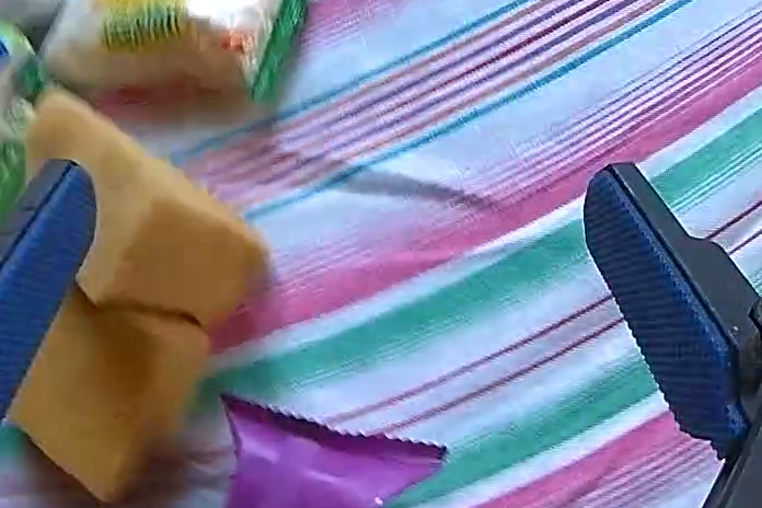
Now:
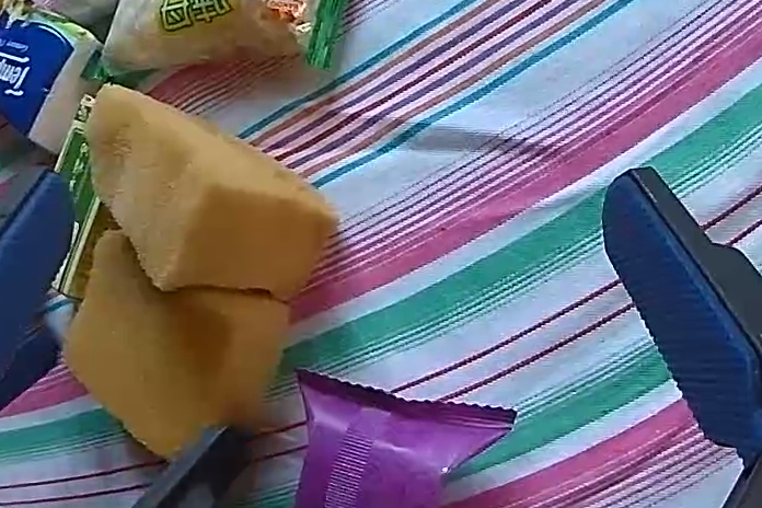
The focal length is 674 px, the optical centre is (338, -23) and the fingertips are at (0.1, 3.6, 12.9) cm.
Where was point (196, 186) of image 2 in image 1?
[139, 202]
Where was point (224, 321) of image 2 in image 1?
[154, 341]
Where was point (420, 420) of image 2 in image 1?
[351, 453]
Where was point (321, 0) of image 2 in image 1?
[270, 37]
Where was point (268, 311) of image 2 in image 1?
[193, 337]
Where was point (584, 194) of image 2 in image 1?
[517, 244]
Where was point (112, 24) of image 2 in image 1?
[48, 35]
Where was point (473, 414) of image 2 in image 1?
[404, 449]
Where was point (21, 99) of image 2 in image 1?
out of view
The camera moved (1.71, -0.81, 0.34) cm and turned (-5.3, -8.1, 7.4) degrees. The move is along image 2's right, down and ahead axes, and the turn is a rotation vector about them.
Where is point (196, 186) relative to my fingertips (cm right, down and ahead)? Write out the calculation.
Match in image 1: (139, 202)
Lens distortion: noticeable, but triangulation still works here
Without the rotation = (139, 202) rotated by (5.3, 8.1, -7.4) degrees = (267, 146)
Parallax in x = 267 − 196 = 71 px
Pixels from centre = 267 − 338 = -71 px
Depth = (focal length × move right − pixels from centre × move ahead) / parallax = (674 × 1.71 − (-71) × 0.34) / 71 = (1152.54 − (-24.14)) / 71 = 1176.68 / 71 = 16.6 cm
Right of the camera ≈ -3.7 cm
Down from the camera ≈ 5.4 cm
Offset = (right, down, depth) − fingertips = (-3.7, 5.4, 16.6) − (0.1, 3.6, 12.9) = (-3.8, 1.8, 3.7) cm
Between the fingers? no
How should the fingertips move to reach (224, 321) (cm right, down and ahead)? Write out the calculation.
Match in image 1: (154, 341)
Lens distortion: too large to triangulate
Depth ≈ 16.9 cm
Right of the camera ≈ -3.2 cm
Down from the camera ≈ 9.6 cm
Offset = (right, down, depth) − fingertips = (-3.2, 9.6, 16.9) − (0.1, 3.6, 12.9) = (-3.3, 6.0, 4.0) cm
Between the fingers? no
